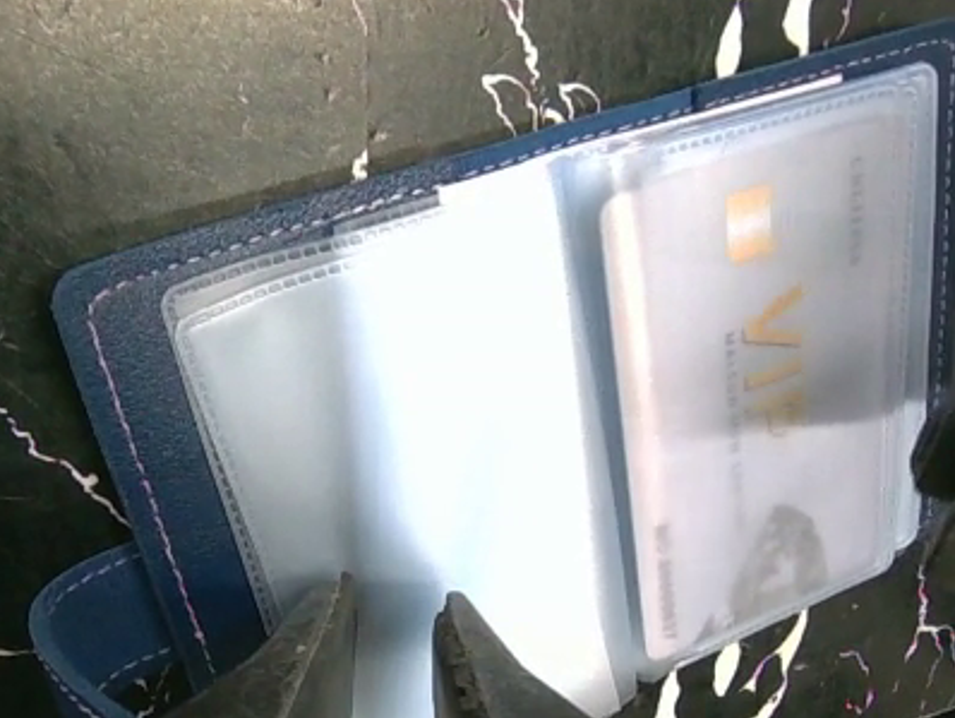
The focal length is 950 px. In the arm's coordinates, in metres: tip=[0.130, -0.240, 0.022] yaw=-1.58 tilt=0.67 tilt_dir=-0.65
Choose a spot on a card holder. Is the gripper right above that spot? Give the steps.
Card holder: pixel (387, 380)
Where the gripper would land: (388, 613)
Gap right in the picture ≈ 0.001 m
Gap up in the picture ≈ 0.037 m
Picture right, in the arm's axes = (cos(yaw), sin(yaw)) = (cos(-1.58), sin(-1.58)) = (-0.009, -1.000)
Picture up, in the arm's axes = (-sin(yaw), cos(yaw)) = (1.000, -0.009)
Move = gap right × picture right + gap up × picture up = 0.001 × (-0.009, -1.000) + 0.037 × (1.000, -0.009) = (0.037, -0.001) m
New position = tip + move = (0.130, -0.240) + (0.037, -0.001) = (0.167, -0.241) m
Distance to move = √(0.037² + (-0.001)²) = 0.037 m
Lined up (within 0.02 m)? 0.037 ≥ 0.02, so no
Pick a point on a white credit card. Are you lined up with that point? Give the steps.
White credit card: pixel (766, 246)
Where the gripper would land: (388, 613)
Gap right in the picture ≈ 0.066 m
Gap up in the picture ≈ 0.055 m
Picture right, in the arm's axes = (cos(yaw), sin(yaw)) = (cos(-1.58), sin(-1.58)) = (-0.009, -1.000)
Picture up, in the arm's axes = (-sin(yaw), cos(yaw)) = (1.000, -0.009)
Move = gap right × picture right + gap up × picture up = 0.066 × (-0.009, -1.000) + 0.055 × (1.000, -0.009) = (0.054, -0.066) m
New position = tip + move = (0.130, -0.240) + (0.054, -0.066) = (0.184, -0.306) m
Distance to move = √(0.054² + (-0.066)²) = 0.085 m
Lined up (within 0.02 m)? 0.085 ≥ 0.02, so no
